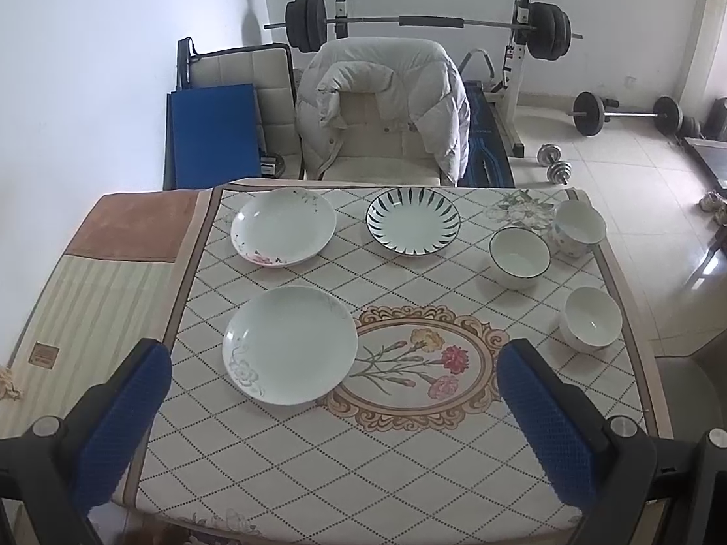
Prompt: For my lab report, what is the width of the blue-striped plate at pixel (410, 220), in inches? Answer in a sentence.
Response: The blue-striped plate at pixel (410, 220) has a width of 7.3 in.

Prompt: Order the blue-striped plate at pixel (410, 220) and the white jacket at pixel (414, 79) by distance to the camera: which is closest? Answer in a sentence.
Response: Comparing how far the blue-striped plate at pixel (410, 220) and the white jacket at pixel (414, 79) are from the camera, the nearer is the blue-striped plate.

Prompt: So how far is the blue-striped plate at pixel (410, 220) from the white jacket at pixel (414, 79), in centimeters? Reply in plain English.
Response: Straight-line distance, the blue-striped plate at pixel (410, 220) to the white jacket at pixel (414, 79): 61.1 cm.

